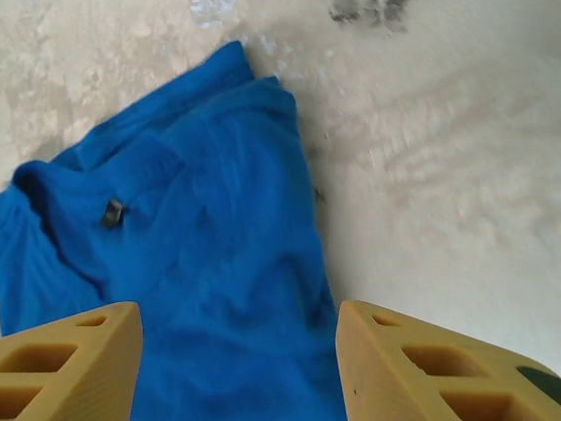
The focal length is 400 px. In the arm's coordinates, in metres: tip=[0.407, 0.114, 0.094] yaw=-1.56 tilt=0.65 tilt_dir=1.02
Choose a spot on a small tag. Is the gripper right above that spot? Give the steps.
Small tag: at (111, 213)
Going straight down, the gripper lands at: (350, 237)
Error right in the picture ≈ -0.126 m
Error up in the picture ≈ -0.003 m
Picture right, in the arm's axes = (cos(yaw), sin(yaw)) = (cos(-1.56), sin(-1.56)) = (0.011, -1.000)
Picture up, in the arm's axes = (-sin(yaw), cos(yaw)) = (1.000, 0.011)
Move = error right × picture right + error up × picture up = -0.126 × (0.011, -1.000) + (-0.003) × (1.000, 0.011) = (-0.004, 0.126) m
New position = tip + move = (0.407, 0.114) + (-0.004, 0.126) = (0.403, 0.240) m
Distance to move = √((-0.004)² + 0.126²) = 0.126 m
Lined up (within 0.02 m)? 0.126 ≥ 0.02, so no
